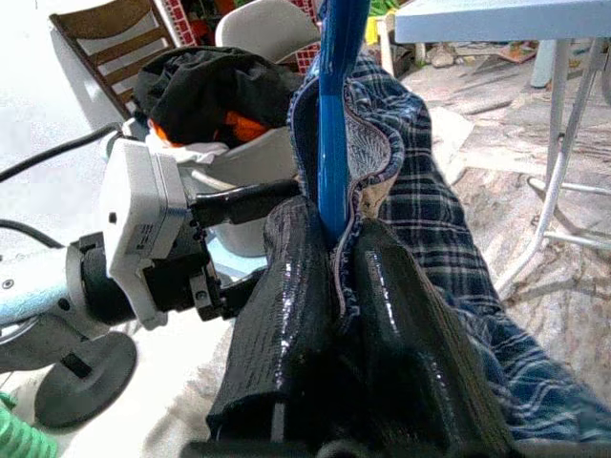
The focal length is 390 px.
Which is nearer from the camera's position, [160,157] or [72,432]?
[160,157]

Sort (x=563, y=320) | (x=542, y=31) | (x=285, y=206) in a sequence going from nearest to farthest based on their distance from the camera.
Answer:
(x=285, y=206) → (x=542, y=31) → (x=563, y=320)

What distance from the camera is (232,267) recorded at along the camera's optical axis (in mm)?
906

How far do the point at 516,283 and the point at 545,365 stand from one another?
0.944 metres

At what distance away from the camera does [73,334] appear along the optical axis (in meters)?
0.218

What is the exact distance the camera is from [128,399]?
104.2 centimetres

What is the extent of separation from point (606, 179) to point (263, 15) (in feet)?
3.698

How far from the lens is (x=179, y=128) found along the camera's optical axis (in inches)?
27.97

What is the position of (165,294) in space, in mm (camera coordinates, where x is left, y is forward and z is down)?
(76, 211, 39)

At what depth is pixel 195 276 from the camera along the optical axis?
0.211m

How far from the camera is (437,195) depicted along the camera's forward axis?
191 millimetres

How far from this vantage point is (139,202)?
15.2 centimetres

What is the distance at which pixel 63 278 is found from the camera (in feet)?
0.672

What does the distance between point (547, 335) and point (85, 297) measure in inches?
38.59

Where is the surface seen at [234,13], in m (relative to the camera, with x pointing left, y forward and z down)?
(0.184, 1.006, -0.549)

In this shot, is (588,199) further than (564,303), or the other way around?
(588,199)

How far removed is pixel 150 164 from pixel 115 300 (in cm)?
8.8

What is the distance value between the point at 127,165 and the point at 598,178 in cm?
141.4

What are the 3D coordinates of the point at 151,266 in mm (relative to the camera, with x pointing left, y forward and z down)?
(79, 198, 22)

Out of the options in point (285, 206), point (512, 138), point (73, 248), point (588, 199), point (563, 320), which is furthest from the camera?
point (512, 138)

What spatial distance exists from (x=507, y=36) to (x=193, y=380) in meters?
1.006

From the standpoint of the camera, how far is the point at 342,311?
66 mm

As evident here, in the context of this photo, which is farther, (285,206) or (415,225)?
(415,225)
